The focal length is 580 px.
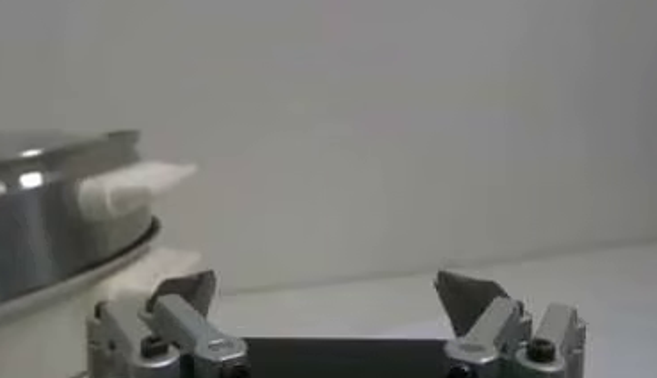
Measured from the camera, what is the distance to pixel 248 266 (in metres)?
0.702

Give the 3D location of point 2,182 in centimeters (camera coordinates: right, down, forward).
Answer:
(-16.6, -0.3, 28.8)

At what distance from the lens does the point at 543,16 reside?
2.068ft

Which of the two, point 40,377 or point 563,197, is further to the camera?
point 563,197

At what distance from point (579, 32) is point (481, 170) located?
182mm

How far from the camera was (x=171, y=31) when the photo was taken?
64.7 centimetres

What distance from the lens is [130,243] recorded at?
366 mm

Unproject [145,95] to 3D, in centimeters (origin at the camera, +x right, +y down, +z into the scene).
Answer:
(-21.4, -10.9, 66.5)

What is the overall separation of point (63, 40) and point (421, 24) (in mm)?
408

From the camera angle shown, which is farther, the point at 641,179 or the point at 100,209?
the point at 641,179

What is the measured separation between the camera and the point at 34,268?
0.983ft

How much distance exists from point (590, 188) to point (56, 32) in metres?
0.637

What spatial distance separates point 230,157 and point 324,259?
163mm

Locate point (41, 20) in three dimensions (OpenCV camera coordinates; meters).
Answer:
(-0.330, -0.193, 0.640)

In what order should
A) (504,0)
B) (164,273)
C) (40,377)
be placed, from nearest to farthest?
1. (40,377)
2. (164,273)
3. (504,0)

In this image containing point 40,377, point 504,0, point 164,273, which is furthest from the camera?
point 504,0

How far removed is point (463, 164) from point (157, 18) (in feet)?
1.269

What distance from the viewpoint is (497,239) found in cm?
69.0

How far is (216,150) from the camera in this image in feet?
2.202

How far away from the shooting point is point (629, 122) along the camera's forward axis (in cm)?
65.9

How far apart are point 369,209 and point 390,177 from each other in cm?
4.5

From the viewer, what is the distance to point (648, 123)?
0.659 m

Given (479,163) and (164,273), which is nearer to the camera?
(164,273)
